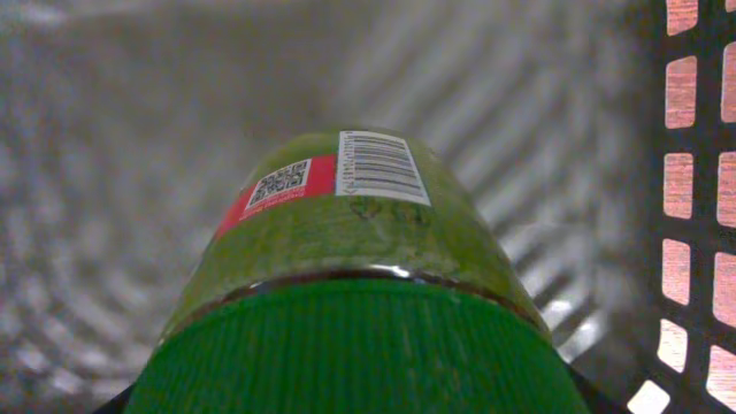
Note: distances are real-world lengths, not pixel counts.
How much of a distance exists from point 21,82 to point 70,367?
0.158 metres

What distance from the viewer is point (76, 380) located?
0.213 meters

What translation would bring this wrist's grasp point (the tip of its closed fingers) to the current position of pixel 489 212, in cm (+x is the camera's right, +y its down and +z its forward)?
(6.0, -3.2, 8.4)

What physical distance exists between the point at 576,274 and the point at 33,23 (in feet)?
0.958

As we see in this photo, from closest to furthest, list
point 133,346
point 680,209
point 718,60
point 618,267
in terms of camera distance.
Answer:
point 718,60 → point 680,209 → point 618,267 → point 133,346

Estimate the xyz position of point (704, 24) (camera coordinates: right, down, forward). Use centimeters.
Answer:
(11.9, -6.3, 13.0)

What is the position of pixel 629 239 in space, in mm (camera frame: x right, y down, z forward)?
(123, 16, 171)

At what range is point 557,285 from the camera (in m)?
0.181

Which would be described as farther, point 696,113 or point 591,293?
point 591,293

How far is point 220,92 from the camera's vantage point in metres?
0.181

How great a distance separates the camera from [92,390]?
0.216ft

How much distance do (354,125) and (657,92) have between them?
0.129 metres

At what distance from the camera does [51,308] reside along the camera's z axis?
0.682ft

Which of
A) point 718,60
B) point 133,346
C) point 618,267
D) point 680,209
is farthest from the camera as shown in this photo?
point 133,346

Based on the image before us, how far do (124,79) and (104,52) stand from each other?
0.016 metres

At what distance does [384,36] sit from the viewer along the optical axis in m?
0.170

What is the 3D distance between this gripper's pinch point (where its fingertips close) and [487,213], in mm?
108

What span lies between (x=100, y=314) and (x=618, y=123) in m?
0.281

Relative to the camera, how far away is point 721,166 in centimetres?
12.9

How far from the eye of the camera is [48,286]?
20.6cm

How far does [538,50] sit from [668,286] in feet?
0.381

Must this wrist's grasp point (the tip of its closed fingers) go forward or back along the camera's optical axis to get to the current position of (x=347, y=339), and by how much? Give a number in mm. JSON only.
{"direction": "back", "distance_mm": 46}

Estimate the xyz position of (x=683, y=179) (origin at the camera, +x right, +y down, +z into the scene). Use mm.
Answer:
(125, -10, 144)

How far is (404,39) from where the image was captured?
170 millimetres

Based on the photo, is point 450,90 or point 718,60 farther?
point 450,90

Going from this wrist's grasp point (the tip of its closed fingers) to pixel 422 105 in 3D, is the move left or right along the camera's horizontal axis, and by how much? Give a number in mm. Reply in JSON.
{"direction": "right", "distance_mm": 27}

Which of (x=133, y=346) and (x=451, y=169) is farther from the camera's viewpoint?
(x=133, y=346)
